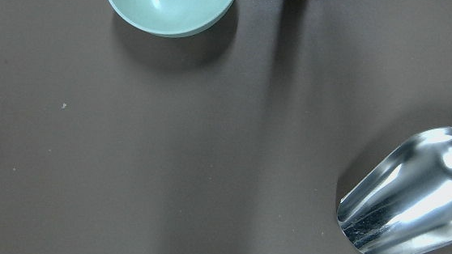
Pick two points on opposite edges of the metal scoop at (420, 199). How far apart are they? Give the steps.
Physical size ≈ 9.7 cm
Edge pixels: (401, 144), (438, 248)
Size in the image = √((438 - 401)² + (248 - 144)²) = 110 px
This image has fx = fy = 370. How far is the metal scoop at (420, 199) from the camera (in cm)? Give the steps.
Distance from the camera = focal length × physical size / size in the image = 370 × 9.7 / 110 = 32.6 cm
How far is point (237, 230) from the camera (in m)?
0.367
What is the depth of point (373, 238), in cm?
34.3
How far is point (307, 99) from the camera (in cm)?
37.8
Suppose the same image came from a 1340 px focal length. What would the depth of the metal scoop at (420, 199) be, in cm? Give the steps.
Distance from the camera = focal length × physical size / size in the image = 1340 × 9.7 / 110 = 118.2 cm
